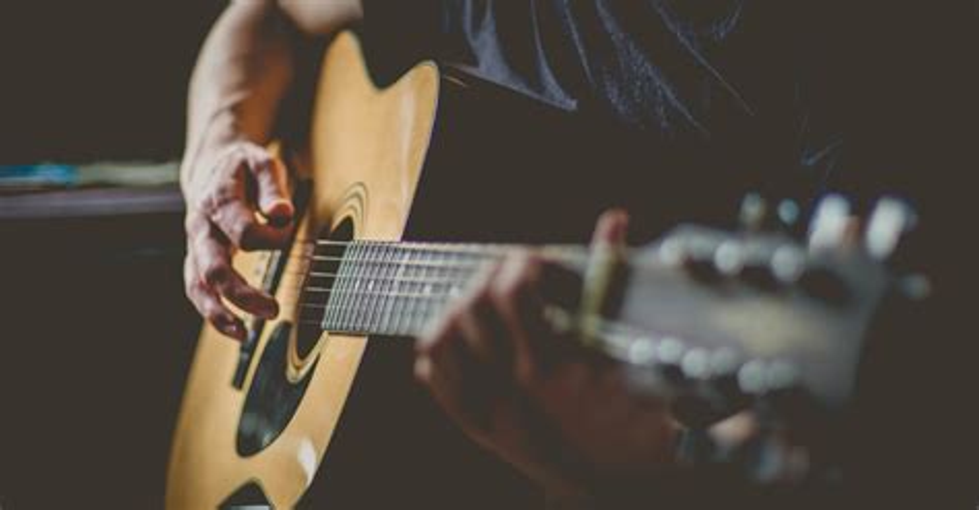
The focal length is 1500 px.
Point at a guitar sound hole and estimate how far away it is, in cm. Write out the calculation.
Position in the image: (321, 285)
Edges: (298, 356), (341, 221)
Apparent size = √((341 - 298)² + (356 - 221)²) = 142 px
Physical size ≈ 8.9 cm
Distance = focal length × physical size / apparent size = 1500 × 8.9 / 142 = 94.0 cm
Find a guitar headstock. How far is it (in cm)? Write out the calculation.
Position in the image: (759, 308)
Edges: (597, 345), (920, 279)
Apparent size = √((920 - 597)² + (345 - 279)²) = 330 px
Physical size ≈ 13.8 cm
Distance = focal length × physical size / apparent size = 1500 × 13.8 / 330 = 62.7 cm
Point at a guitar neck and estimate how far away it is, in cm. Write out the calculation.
Position in the image: (399, 281)
Edges: (300, 298), (587, 250)
Apparent size = √((587 - 300)² + (298 - 250)²) = 291 px
Physical size ≈ 16.4 cm
Distance = focal length × physical size / apparent size = 1500 × 16.4 / 291 = 84.5 cm
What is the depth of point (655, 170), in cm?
90.3
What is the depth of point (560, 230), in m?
0.894
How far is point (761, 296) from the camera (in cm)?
63.2
